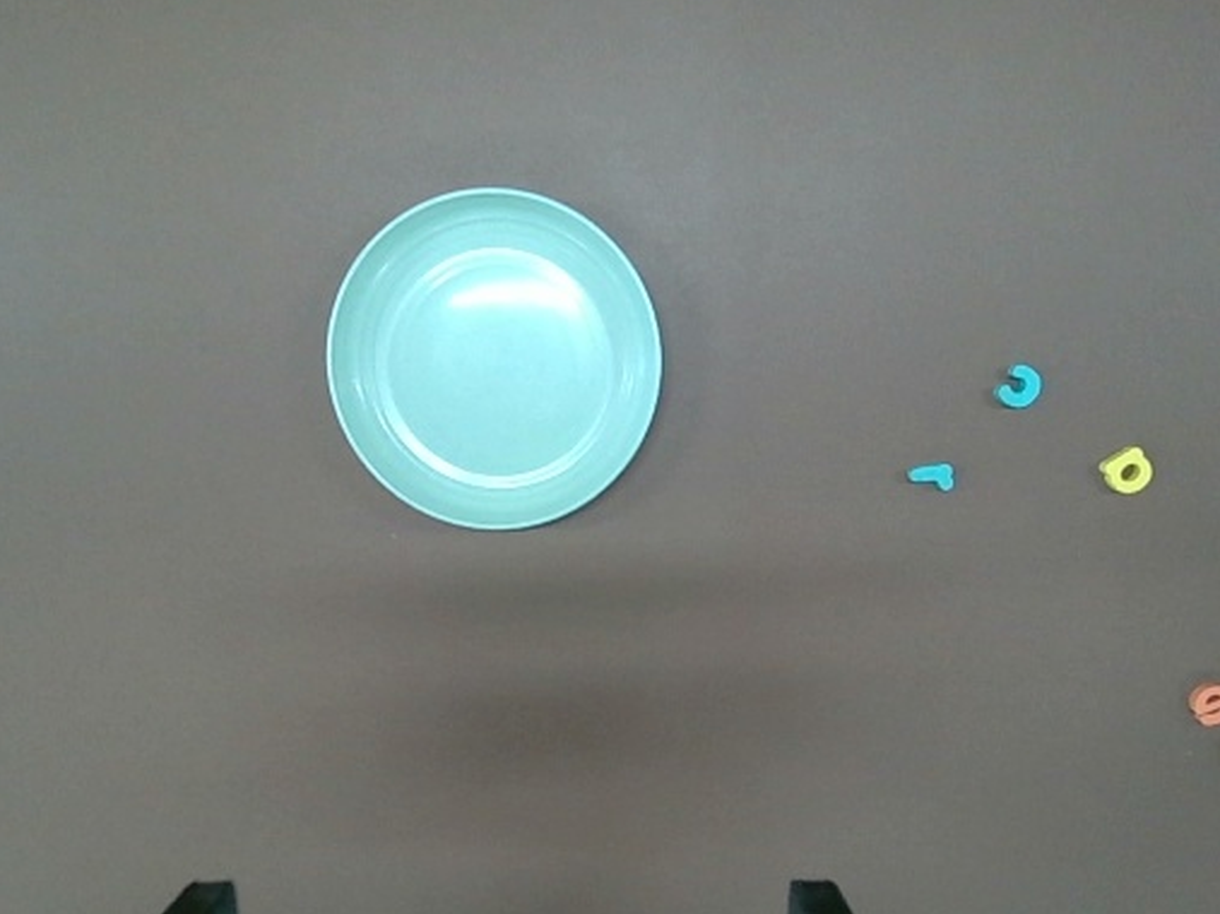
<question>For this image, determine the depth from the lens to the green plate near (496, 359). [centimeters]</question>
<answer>About 56.4 cm.</answer>
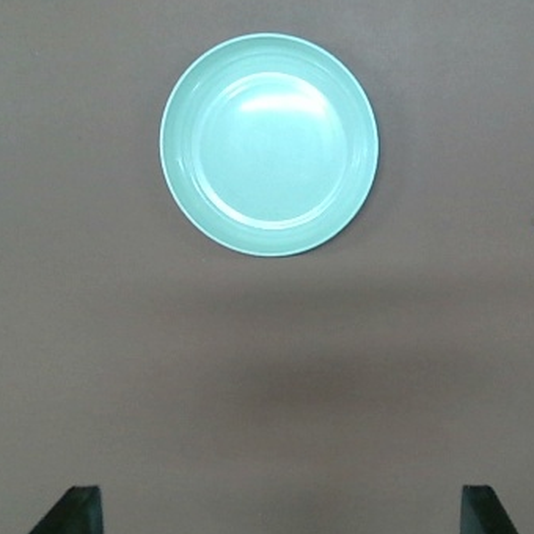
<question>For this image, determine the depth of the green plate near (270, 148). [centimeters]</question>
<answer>About 56.4 cm.</answer>
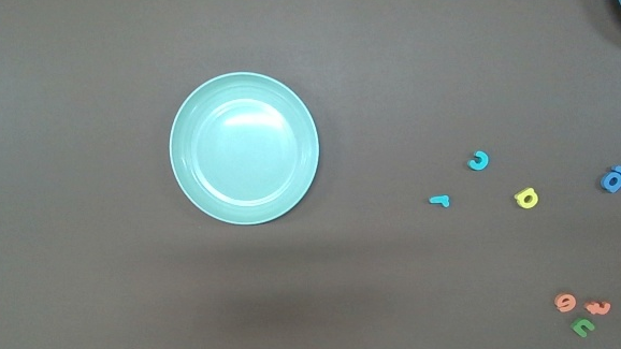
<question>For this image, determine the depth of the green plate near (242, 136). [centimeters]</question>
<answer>About 56.1 cm.</answer>
